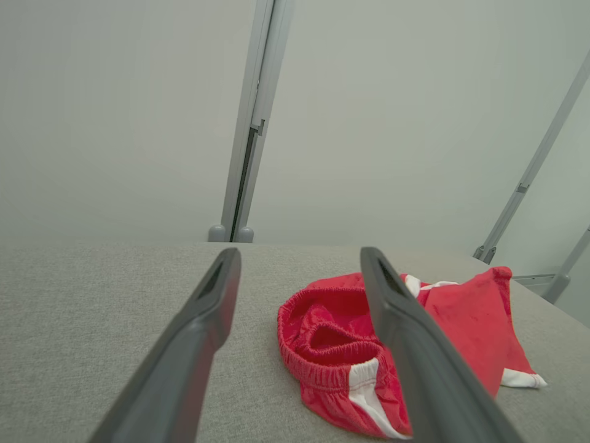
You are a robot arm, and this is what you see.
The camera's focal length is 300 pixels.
Between pixel (364, 53) and pixel (161, 63), the object deeper in the scene is pixel (364, 53).
From the viewpoint of this photo, pixel (38, 112) is fifty-two centimetres away.
Between pixel (565, 24) and pixel (511, 195), the greater distance from the camera belongs to pixel (511, 195).
The direct distance between pixel (42, 383) and pixel (161, 63) works out to fifty-four centimetres.
The z-distance from the camera to pixel (141, 201) is sixty-five centimetres.
The camera sees pixel (42, 383) at a depth of eighteen centimetres.
